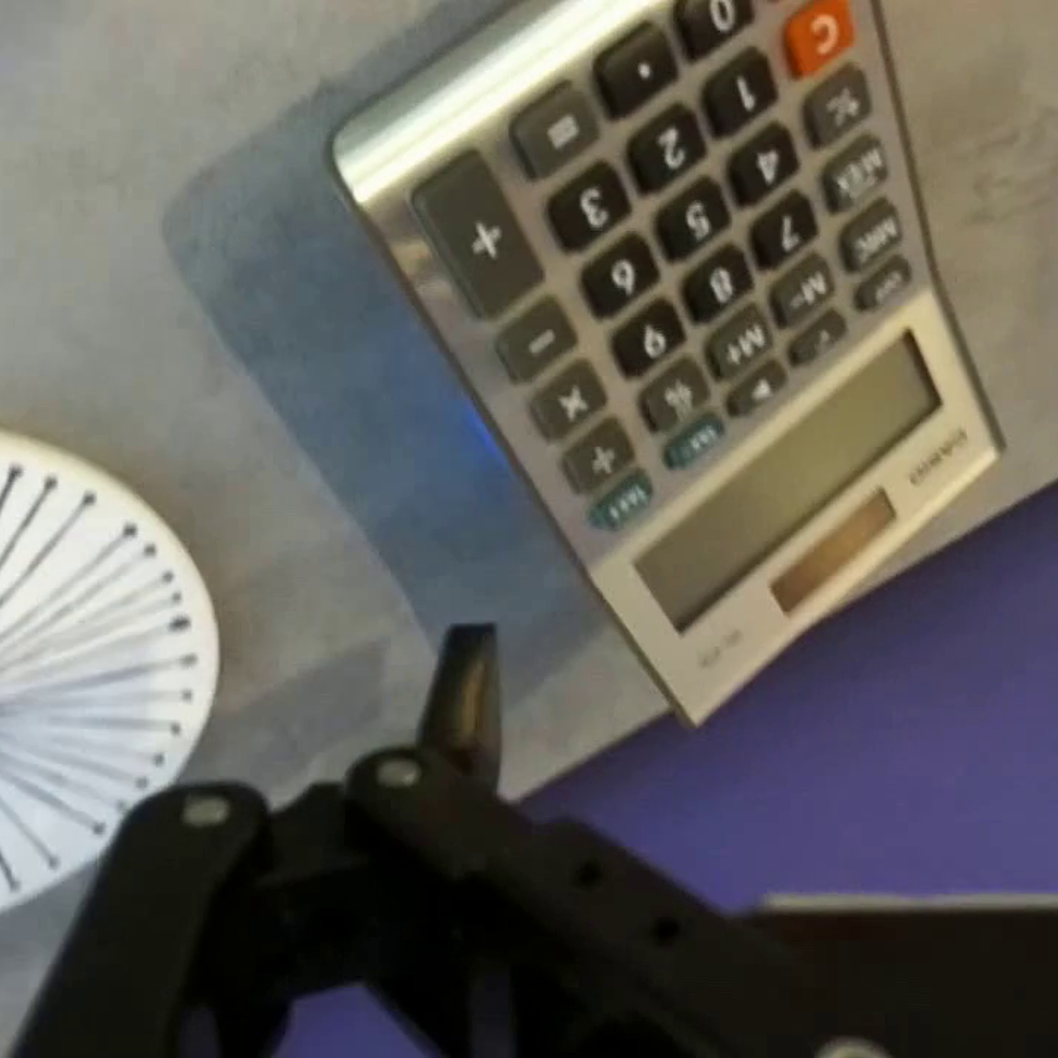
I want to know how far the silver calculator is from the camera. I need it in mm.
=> 207 mm
